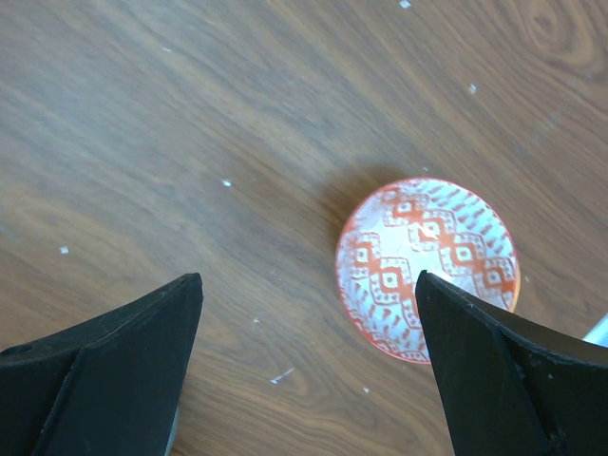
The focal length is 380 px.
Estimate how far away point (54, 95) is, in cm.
26.9
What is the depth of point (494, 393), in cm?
8.5
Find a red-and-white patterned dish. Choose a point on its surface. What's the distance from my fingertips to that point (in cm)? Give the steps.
Where the fingertips would meet: at (307, 278), depth ~ 14.9 cm
Red-and-white patterned dish: at (416, 225), depth ~ 28.0 cm
Ahead = object depth - fingertip depth = 28.0 - 14.9 = 13.1 cm
Right of the fingertips ~ 8.0 cm
Down from the fingertips ~ -2.4 cm
Distance = sqrt(ahead**2 + right**2 + down**2) = sqrt(13.1**2 + 8.0**2 + (-2.4)**2) = 15.5 cm
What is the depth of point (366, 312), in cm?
25.7
